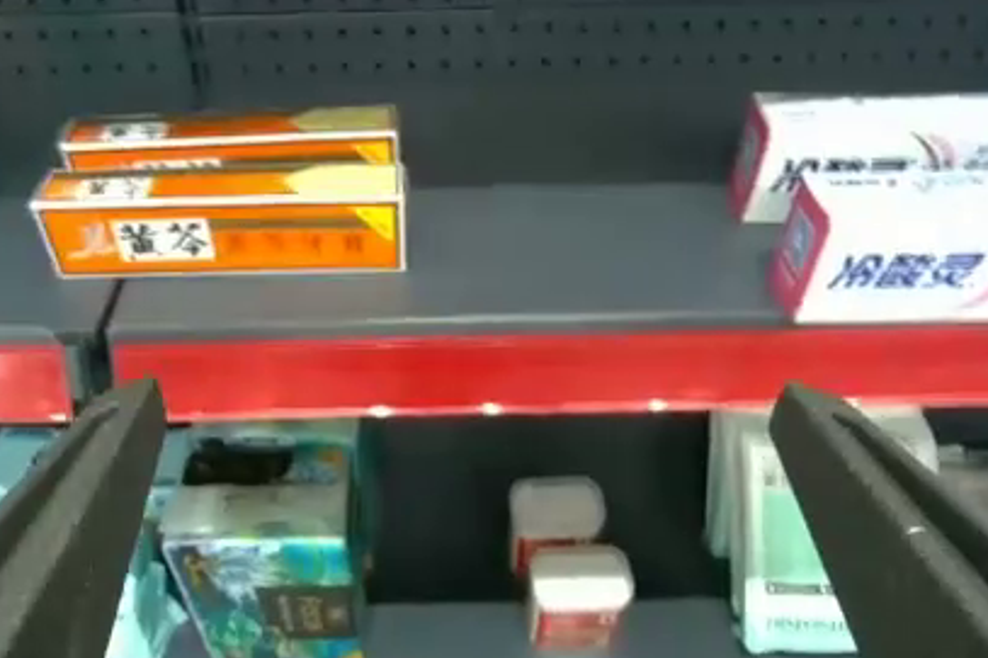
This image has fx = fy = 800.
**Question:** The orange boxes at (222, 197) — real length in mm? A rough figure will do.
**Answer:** 184 mm

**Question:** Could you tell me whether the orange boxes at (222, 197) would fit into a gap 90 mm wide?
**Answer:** yes

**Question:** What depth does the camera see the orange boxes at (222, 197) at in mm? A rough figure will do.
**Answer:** 395 mm

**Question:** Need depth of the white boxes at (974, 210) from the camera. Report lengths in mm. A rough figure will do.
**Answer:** 345 mm

